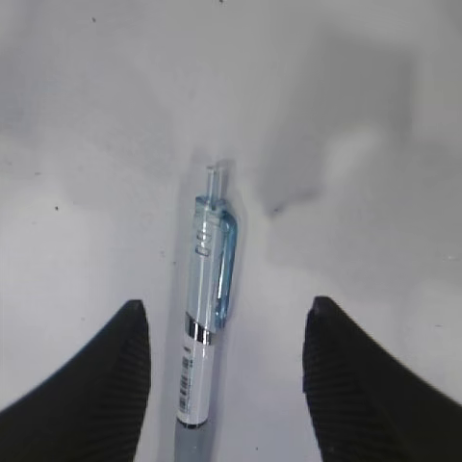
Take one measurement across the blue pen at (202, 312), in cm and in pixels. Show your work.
True size ~ 1.5 cm
Opposite edges: (186, 311), (226, 314)
Size in pixels = sqrt((226 - 186)**2 + (314 - 311)**2) = 40 px
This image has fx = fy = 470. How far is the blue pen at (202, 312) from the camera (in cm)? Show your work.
Depth = focal length * true size / size in pixels = 470 * 1.5 / 40 = 17.6 cm
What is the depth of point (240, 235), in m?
0.170
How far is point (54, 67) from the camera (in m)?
0.156
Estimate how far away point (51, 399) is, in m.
0.075
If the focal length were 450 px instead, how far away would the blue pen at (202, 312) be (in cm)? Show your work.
Depth = focal length * true size / size in pixels = 450 * 1.5 / 40 = 16.9 cm
